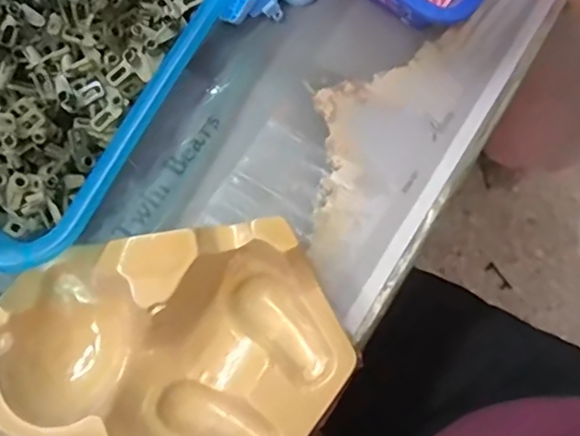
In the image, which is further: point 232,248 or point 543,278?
point 543,278

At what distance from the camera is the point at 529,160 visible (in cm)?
111.6

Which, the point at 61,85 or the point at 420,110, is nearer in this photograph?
the point at 61,85

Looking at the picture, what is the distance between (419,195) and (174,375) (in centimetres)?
19.1

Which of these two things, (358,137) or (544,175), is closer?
(358,137)

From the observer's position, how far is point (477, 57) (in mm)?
415

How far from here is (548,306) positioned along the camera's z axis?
3.576ft

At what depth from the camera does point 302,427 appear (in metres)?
0.32

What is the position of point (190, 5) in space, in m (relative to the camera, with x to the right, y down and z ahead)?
(-0.064, -0.136, 0.361)

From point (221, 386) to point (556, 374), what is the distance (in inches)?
13.03

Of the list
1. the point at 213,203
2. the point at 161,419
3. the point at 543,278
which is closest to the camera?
the point at 161,419

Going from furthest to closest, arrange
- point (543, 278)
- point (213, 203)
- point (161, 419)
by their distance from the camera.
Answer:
1. point (543, 278)
2. point (213, 203)
3. point (161, 419)

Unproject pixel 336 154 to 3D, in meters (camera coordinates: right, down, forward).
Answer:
(0.031, -0.044, 0.393)

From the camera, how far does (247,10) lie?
15.99 inches

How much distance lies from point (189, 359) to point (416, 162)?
0.637 feet

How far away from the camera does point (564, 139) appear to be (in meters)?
1.08

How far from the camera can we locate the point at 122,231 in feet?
1.23

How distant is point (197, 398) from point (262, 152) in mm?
160

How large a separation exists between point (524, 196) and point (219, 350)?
3.071 ft

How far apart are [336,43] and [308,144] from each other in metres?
0.08

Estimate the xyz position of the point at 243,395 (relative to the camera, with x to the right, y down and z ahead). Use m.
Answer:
(-0.026, 0.096, 0.324)

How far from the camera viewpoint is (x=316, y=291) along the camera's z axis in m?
0.33

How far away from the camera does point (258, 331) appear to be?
0.34 m
